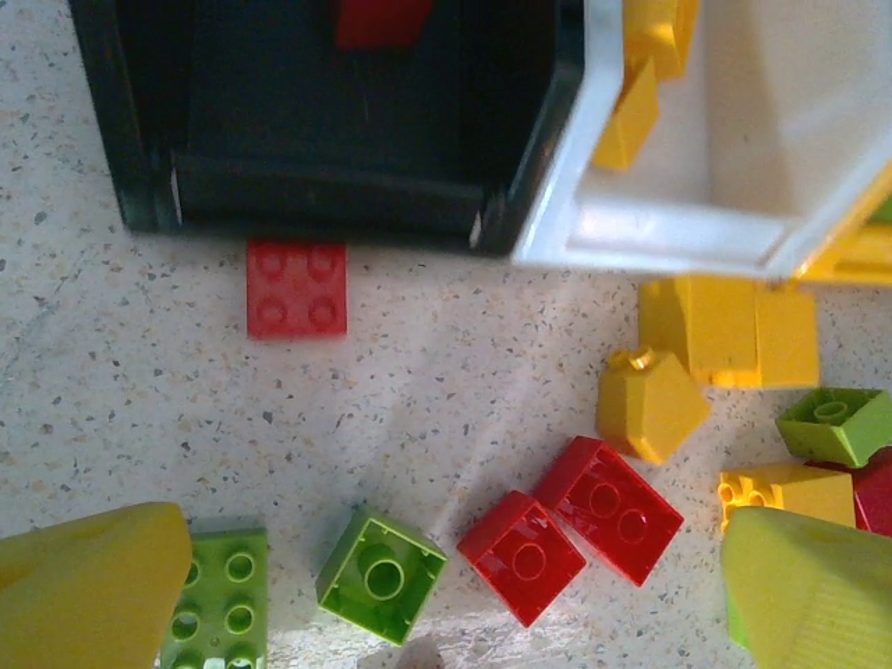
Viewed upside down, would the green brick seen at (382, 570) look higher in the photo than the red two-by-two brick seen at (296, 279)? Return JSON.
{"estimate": "yes"}

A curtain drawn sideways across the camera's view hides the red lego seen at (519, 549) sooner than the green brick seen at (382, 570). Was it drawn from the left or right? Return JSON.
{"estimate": "right"}

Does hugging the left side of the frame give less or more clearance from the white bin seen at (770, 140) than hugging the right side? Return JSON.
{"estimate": "more"}

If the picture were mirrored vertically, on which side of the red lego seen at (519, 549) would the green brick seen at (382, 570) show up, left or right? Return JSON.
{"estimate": "left"}

